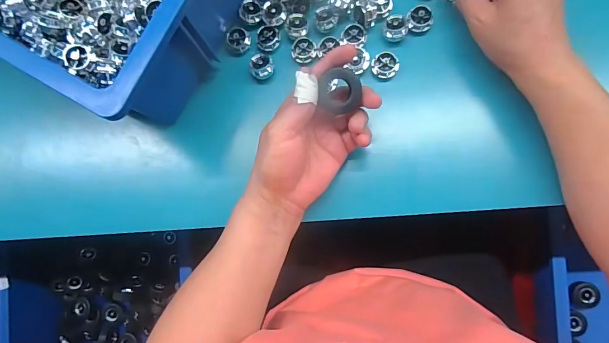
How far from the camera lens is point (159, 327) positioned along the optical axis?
30.9 cm

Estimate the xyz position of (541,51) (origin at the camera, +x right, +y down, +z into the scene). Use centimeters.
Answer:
(18.7, -9.5, 29.6)

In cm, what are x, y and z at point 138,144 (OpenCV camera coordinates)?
(-17.7, -2.8, 38.2)

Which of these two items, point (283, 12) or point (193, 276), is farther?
point (283, 12)

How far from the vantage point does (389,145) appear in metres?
0.359

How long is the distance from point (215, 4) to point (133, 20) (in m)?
0.091

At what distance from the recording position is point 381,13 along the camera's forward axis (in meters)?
0.367

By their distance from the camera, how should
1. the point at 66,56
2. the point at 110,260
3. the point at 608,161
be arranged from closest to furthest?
the point at 608,161 → the point at 66,56 → the point at 110,260

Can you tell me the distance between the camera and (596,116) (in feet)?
0.912

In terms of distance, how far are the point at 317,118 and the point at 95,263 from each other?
47.1 cm

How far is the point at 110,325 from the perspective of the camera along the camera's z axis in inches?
23.59

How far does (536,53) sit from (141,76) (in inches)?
12.21

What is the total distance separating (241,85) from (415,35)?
188 millimetres

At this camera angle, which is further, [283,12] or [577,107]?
[283,12]

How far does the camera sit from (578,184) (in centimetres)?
29.6

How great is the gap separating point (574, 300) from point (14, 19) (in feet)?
2.496

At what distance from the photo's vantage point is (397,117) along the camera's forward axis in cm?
36.2

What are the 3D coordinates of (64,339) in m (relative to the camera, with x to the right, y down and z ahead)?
(-0.410, 0.286, 0.593)

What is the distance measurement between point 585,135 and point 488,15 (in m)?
0.124

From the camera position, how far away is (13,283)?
541 mm

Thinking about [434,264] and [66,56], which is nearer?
[66,56]

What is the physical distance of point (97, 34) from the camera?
315 millimetres

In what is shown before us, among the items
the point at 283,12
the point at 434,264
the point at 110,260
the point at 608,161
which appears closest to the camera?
the point at 608,161
